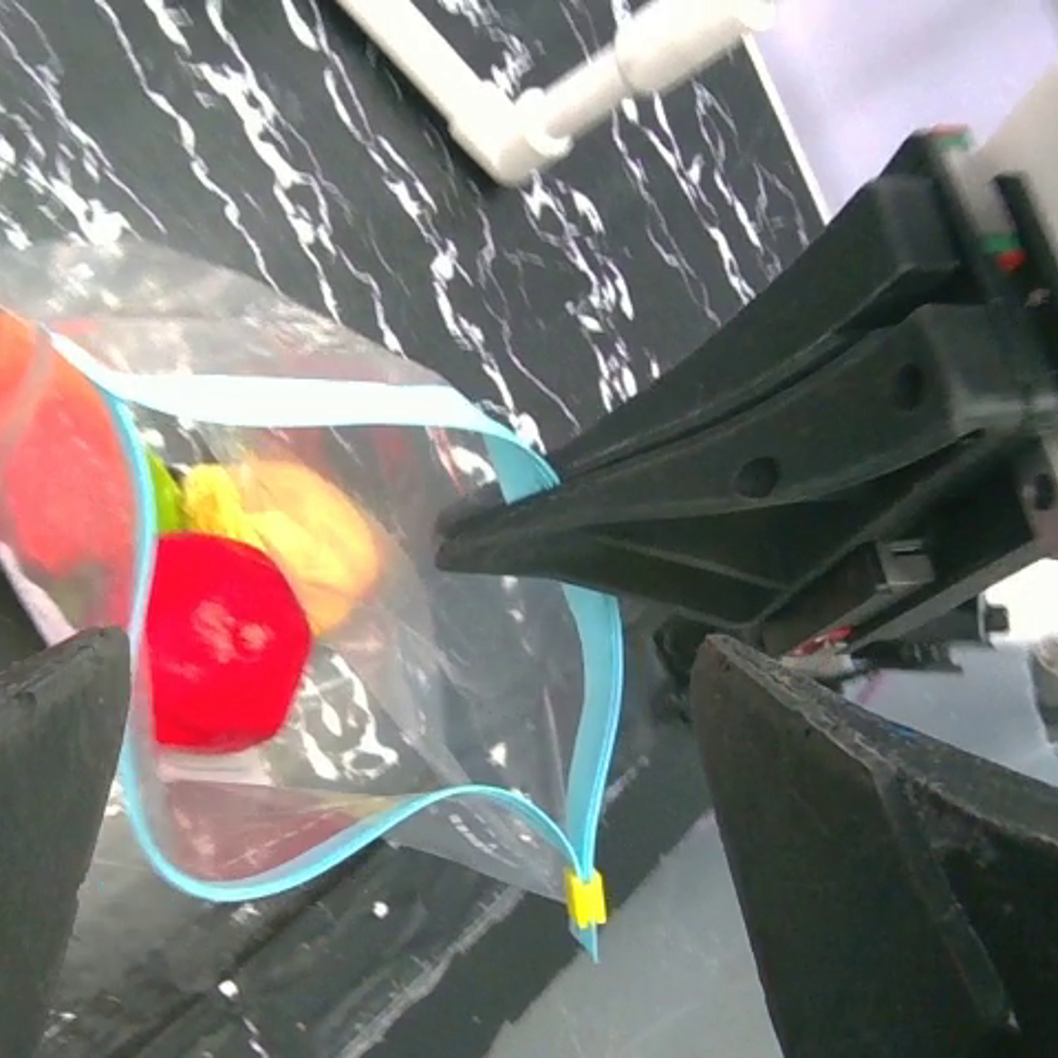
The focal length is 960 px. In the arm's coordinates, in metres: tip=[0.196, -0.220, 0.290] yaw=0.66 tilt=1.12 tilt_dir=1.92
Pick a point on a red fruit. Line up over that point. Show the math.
Red fruit: at (221, 642)
Spot straight below the gripper: (46, 673)
Gap right in the picture ≈ 0.025 m
Gap up in the picture ≈ 0.008 m
Picture right, in the arm's axes = (cos(yaw), sin(yaw)) = (cos(0.66), sin(0.66)) = (0.790, 0.613)
Picture up, in the arm's axes = (-sin(yaw), cos(yaw)) = (-0.613, 0.790)
Move = gap right × picture right + gap up × picture up = 0.025 × (0.790, 0.613) + 0.008 × (-0.613, 0.790) = (0.015, 0.022) m
New position = tip + move = (0.196, -0.220) + (0.015, 0.022) = (0.211, -0.198) m
Length of the move = √(0.015² + 0.022²) = 0.027 m
Lined up before the move (within 0.02 m)? 0.027 ≥ 0.02, so no
